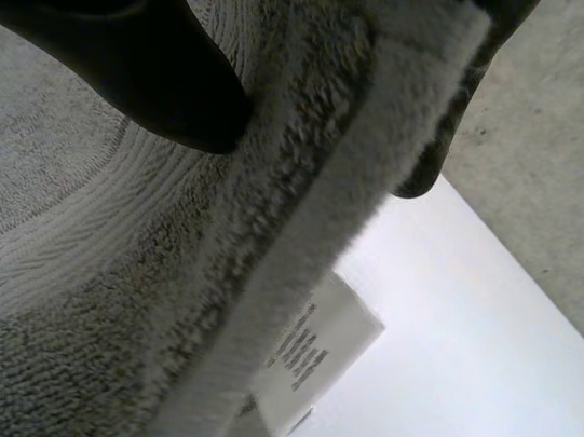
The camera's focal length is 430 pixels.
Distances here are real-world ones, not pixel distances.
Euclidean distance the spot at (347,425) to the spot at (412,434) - 56 mm
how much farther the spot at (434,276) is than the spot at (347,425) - 157 mm
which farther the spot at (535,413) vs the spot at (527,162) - the spot at (527,162)
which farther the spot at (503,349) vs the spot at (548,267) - the spot at (548,267)
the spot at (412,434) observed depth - 308 mm
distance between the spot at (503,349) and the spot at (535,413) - 60 mm
